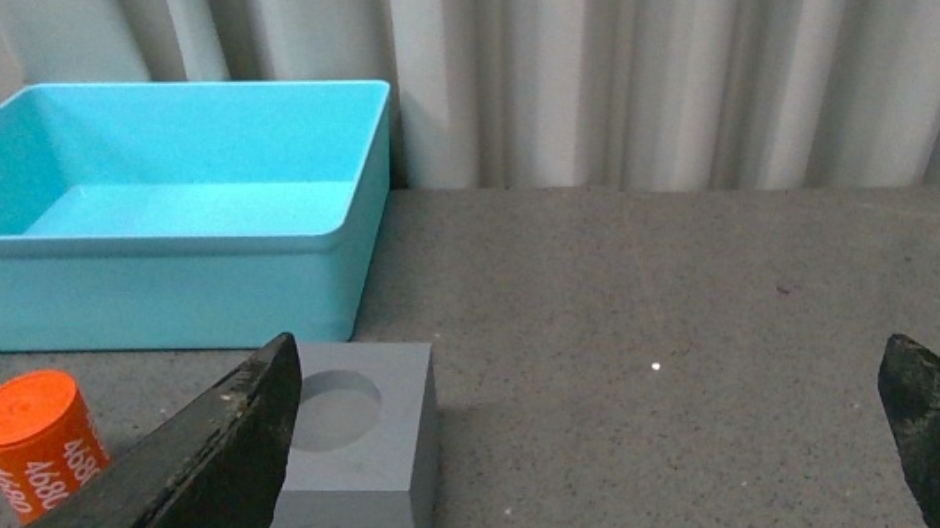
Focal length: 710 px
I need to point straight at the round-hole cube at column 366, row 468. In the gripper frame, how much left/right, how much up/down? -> The gripper should go 7.4 cm to the left and 18.6 cm down.
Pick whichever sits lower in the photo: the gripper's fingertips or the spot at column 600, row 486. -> The spot at column 600, row 486 is lower in the photo.
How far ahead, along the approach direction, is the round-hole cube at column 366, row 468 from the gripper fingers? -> Looks like 12.8 cm.
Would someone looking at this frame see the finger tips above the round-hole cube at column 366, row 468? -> Yes.
